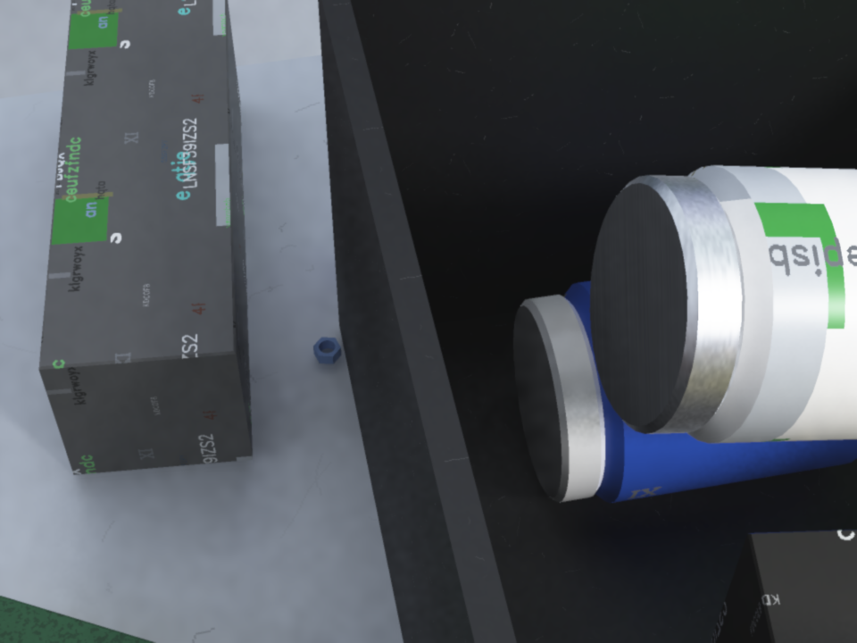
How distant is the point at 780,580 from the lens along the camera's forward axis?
0.41m

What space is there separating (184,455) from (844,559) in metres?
0.24

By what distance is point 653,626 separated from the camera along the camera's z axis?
483mm

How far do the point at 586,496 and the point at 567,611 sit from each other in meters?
0.04

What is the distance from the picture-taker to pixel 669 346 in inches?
13.60

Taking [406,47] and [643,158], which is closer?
[406,47]

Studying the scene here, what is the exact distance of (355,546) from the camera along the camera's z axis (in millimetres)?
506

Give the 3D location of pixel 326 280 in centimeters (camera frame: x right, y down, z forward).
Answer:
(-4.3, -1.7, 58.8)

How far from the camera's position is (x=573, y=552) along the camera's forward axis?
1.647 feet

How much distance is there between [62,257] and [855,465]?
0.30 m

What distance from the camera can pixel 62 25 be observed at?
1996 millimetres

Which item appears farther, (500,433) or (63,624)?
(500,433)

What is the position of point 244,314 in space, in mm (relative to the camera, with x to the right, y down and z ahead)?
(-72, -3, 548)

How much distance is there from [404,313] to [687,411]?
0.243ft

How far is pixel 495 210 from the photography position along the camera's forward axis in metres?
0.53

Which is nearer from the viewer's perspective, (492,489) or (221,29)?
(492,489)

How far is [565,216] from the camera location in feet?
1.76
